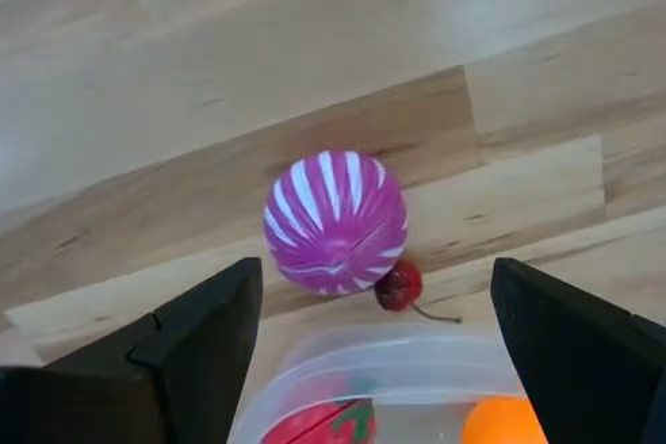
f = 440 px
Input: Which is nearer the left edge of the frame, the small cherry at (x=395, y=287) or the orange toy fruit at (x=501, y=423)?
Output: The small cherry.
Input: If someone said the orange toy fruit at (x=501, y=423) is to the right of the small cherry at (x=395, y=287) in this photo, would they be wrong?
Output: No.
